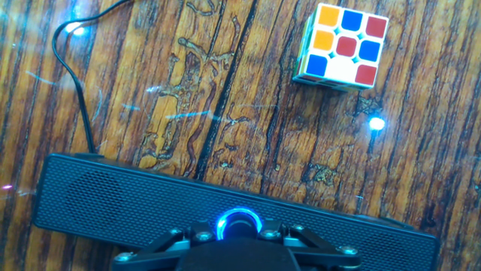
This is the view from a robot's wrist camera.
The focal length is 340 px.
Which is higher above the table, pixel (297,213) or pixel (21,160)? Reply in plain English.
It's pixel (297,213).

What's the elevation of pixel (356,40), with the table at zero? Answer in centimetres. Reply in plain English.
It's 5.7 cm up.

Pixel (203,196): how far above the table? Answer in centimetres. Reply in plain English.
Its height is 5.7 cm.

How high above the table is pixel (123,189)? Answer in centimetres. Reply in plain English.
Its height is 6.0 cm.

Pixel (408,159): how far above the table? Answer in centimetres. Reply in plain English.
It's 0.0 cm up.

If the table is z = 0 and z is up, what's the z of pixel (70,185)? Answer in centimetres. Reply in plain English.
Its height is 6.1 cm.

